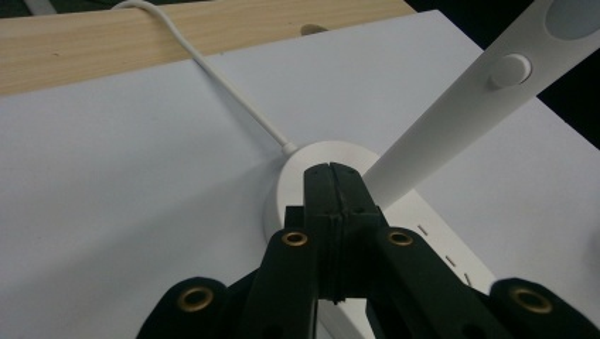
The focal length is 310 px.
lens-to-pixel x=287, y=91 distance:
0.262 m
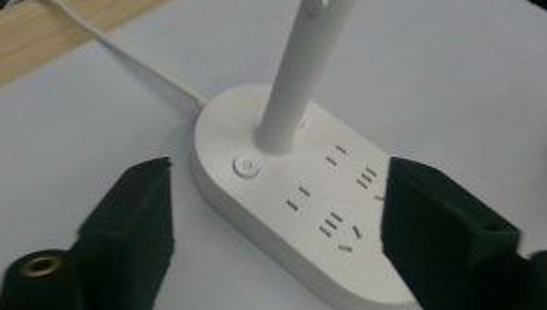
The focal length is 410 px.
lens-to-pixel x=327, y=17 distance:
0.172 m
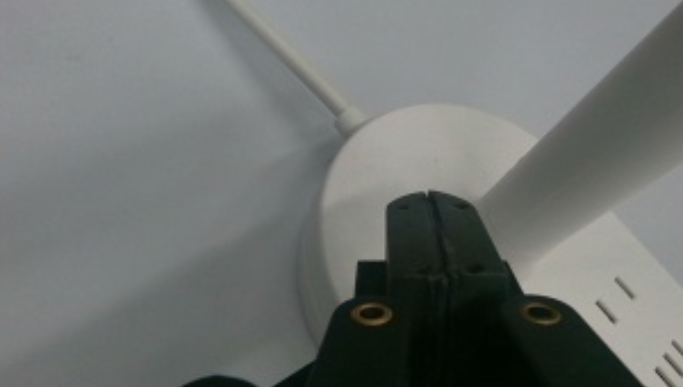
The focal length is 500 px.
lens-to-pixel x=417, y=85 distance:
0.205 m
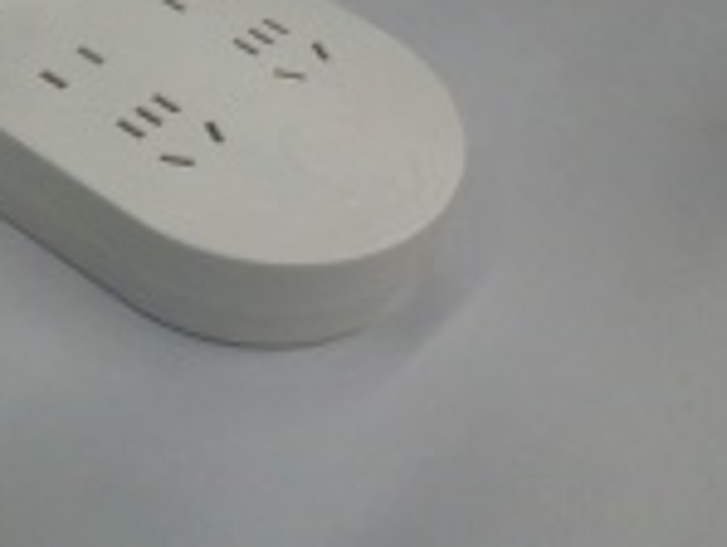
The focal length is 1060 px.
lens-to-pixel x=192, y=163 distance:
0.242 m
